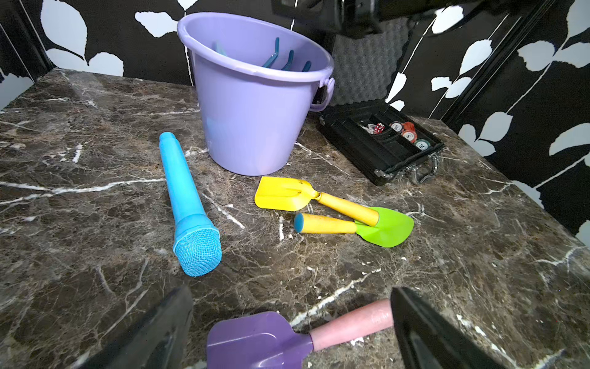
Would the yellow spade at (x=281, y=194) need a longer hook than the light-blue microphone-like cylinder at (x=197, y=246) to pull it in to the camera?
yes
If the two were slid sideways, each keeping its distance from the camera, until they overlapped in the picture, which of the yellow spade or the light-blue microphone-like cylinder at (x=197, y=246) would be on top?
the light-blue microphone-like cylinder
Which should a helper touch first if told to work through the objects from right to left in this photo, the light-blue microphone-like cylinder at (x=197, y=246) or the pink handle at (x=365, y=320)?
the pink handle
If the image were rotated by 180 degrees, would the pink handle lie to the left or right of the light-blue microphone-like cylinder at (x=197, y=246)?
left
